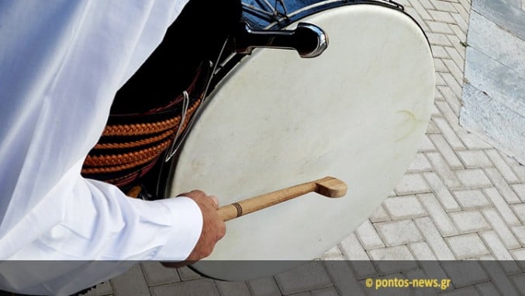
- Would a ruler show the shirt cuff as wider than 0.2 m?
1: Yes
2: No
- 2: No
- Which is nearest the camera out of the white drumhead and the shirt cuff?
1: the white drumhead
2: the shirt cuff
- 2: the shirt cuff
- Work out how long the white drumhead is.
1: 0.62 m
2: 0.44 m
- 1: 0.62 m
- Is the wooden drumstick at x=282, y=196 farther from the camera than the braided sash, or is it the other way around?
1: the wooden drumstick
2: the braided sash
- 1: the wooden drumstick
